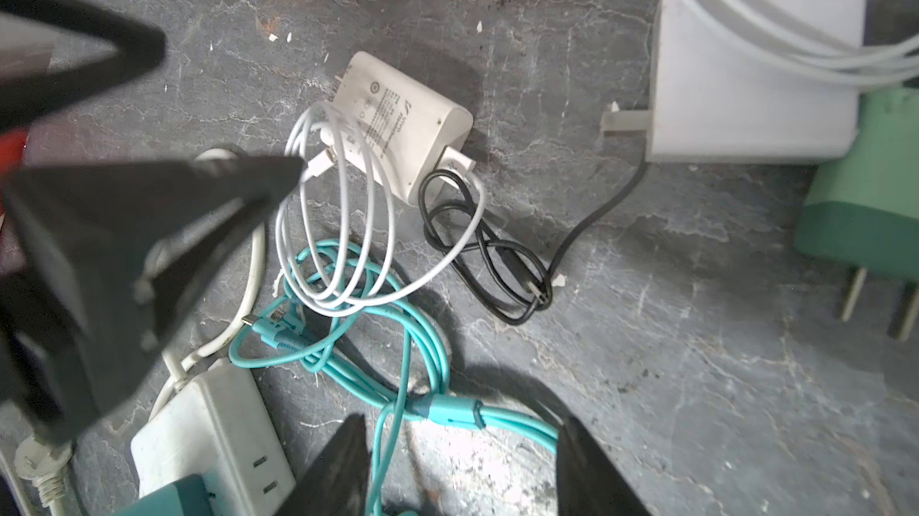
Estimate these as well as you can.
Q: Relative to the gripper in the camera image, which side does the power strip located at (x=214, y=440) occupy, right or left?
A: left
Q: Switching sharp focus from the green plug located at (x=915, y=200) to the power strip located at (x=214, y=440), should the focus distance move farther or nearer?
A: farther
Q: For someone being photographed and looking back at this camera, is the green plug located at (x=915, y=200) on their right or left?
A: left
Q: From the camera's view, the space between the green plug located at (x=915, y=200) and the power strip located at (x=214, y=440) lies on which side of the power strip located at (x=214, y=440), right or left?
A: right
